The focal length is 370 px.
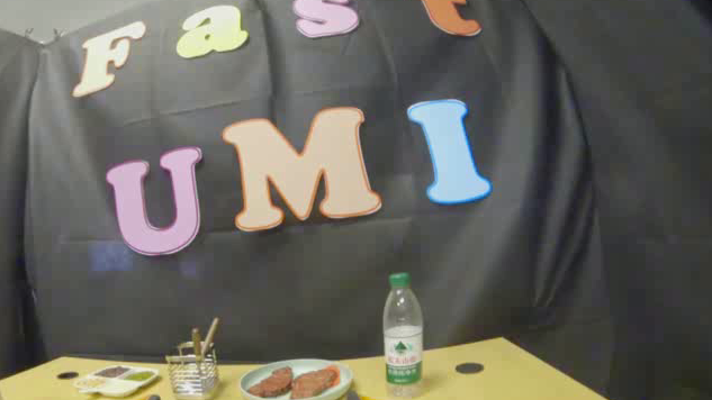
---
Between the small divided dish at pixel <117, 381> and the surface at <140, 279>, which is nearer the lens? The small divided dish at pixel <117, 381>.
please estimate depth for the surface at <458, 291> About 0.895 metres.
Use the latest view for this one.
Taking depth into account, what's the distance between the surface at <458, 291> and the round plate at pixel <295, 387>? About 0.503 metres.
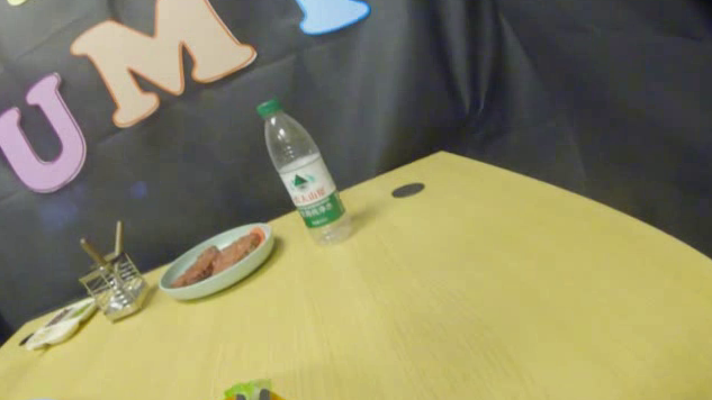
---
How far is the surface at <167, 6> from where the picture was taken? About 0.722 metres.
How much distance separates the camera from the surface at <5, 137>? About 0.688 metres.
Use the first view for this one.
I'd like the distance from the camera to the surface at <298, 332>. About 0.901 metres.
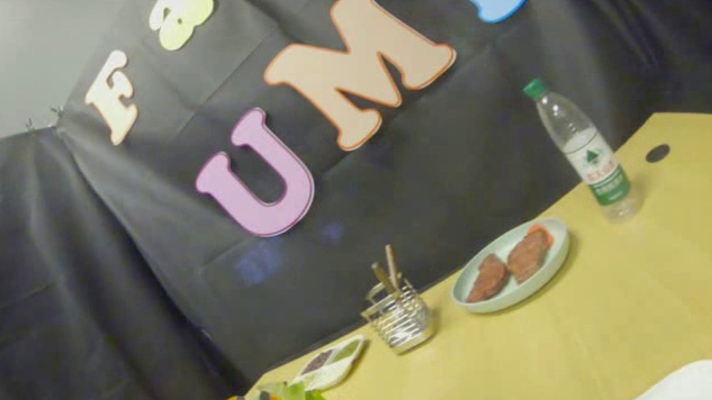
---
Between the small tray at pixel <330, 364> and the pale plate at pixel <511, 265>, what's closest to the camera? The pale plate.
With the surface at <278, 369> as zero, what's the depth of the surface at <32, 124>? About 0.235 metres.
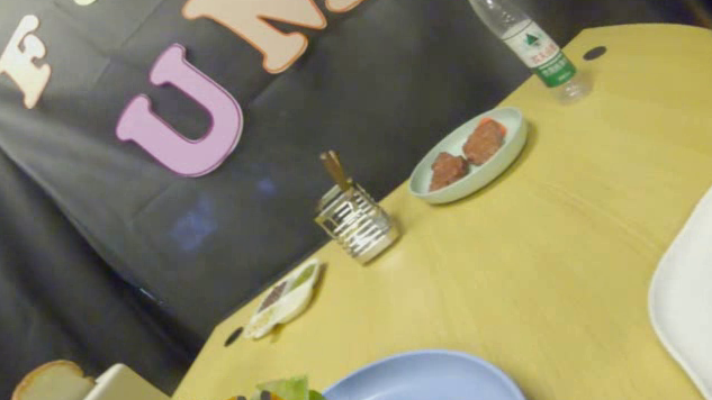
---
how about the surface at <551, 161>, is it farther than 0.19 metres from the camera Yes.
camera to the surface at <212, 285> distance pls About 0.952 metres.
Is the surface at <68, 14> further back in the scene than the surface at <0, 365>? Yes.
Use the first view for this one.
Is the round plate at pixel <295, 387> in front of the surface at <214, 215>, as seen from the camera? Yes.
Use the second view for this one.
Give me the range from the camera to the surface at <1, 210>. About 0.708 metres.
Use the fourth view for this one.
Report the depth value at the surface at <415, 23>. About 0.747 metres.
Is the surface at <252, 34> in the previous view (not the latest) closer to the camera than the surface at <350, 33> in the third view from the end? No.
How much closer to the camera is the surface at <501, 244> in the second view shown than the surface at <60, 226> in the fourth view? 0.463 metres.
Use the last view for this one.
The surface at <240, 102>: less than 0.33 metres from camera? No.
